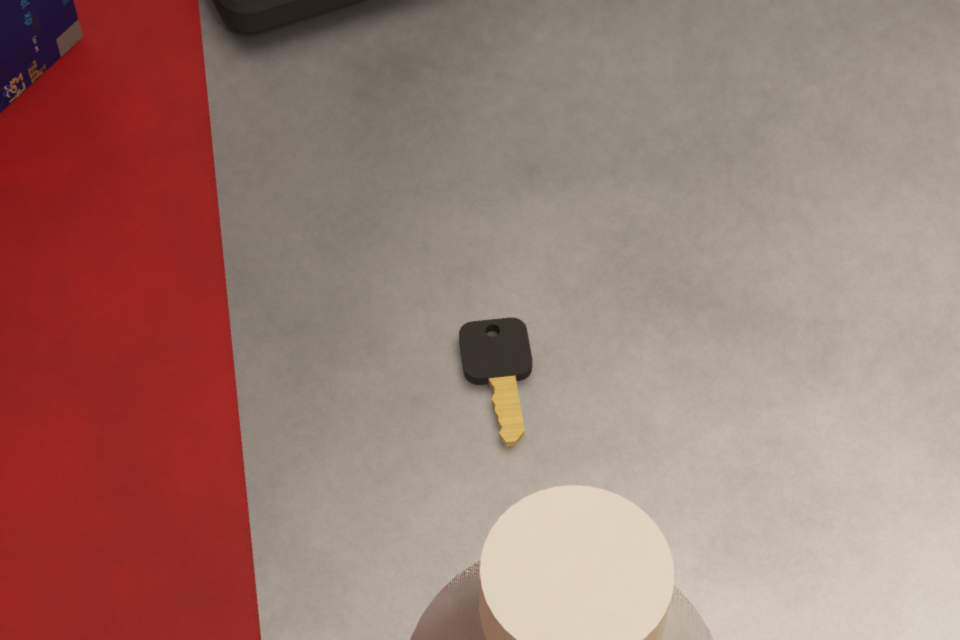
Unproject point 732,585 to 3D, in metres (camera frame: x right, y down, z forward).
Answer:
(0.062, 0.065, 0.430)

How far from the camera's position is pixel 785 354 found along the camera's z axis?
469 millimetres

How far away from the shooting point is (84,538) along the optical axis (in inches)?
17.19

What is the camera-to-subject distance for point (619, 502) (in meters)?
0.279

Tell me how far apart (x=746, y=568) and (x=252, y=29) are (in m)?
0.223

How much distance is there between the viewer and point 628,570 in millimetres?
272

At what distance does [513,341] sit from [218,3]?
0.148 metres

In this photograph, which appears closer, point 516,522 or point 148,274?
point 516,522

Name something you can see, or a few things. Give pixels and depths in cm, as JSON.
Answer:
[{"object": "key", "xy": [499, 368], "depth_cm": 46.2}]

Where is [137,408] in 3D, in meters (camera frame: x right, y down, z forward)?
(-0.089, 0.023, 0.458)

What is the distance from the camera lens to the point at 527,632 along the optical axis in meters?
0.266

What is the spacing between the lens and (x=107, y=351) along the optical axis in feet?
1.537

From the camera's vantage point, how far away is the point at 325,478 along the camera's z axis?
0.446 m

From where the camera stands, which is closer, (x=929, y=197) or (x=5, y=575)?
(x=5, y=575)

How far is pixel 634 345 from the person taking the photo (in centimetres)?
47.0

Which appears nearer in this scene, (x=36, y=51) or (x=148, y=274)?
(x=148, y=274)

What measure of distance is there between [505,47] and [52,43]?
0.441 feet

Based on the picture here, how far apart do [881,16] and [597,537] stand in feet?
1.027
